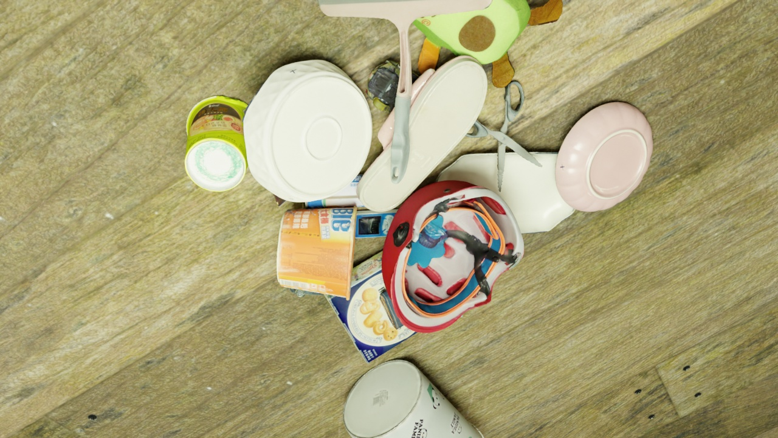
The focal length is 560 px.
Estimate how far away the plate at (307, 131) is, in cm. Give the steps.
Edges: (307, 60), (307, 201)
Real size parallel to the image plane ~ 20.0 cm
Size in pixels = 201 - 60 = 141 px
Depth = focal length * real size / size in pixels = 560 * 20.0 / 141 = 79.4 cm
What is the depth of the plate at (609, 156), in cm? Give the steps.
Edges: (603, 104), (603, 210)
Real size parallel to the image plane ~ 17.6 cm
Size in pixels = 210 - 104 = 106 px
Depth = focal length * real size / size in pixels = 560 * 17.6 / 106 = 93.0 cm
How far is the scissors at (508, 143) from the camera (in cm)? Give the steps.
Edges: (515, 80), (499, 191)
Real size parallel to the image plane ~ 17.8 cm
Size in pixels = sqrt((515 - 499)**2 + (191 - 80)**2) = 112 px
Depth = focal length * real size / size in pixels = 560 * 17.8 / 112 = 89.0 cm
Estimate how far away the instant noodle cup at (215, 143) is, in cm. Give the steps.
Edges: (217, 95), (216, 192)
Real size parallel to the image plane ~ 13.7 cm
Size in pixels = sqrt((217 - 216)**2 + (192 - 95)**2) = 97 px
Depth = focal length * real size / size in pixels = 560 * 13.7 / 97 = 79.1 cm
